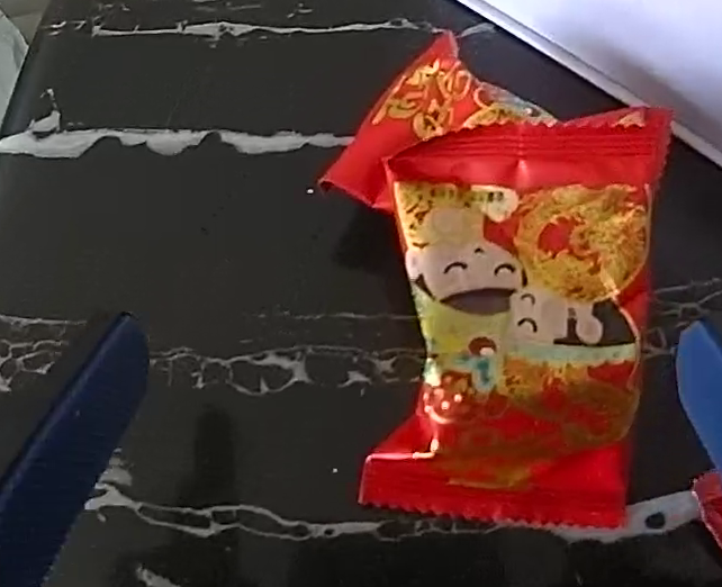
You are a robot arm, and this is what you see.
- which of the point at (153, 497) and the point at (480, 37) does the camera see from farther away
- the point at (480, 37)
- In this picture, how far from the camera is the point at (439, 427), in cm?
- about 12.4 centimetres
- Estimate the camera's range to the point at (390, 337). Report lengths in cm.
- about 15.3 centimetres
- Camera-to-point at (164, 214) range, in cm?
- about 16.8 centimetres
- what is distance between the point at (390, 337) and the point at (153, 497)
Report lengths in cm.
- about 6.3 centimetres
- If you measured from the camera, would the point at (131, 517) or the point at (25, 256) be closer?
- the point at (131, 517)
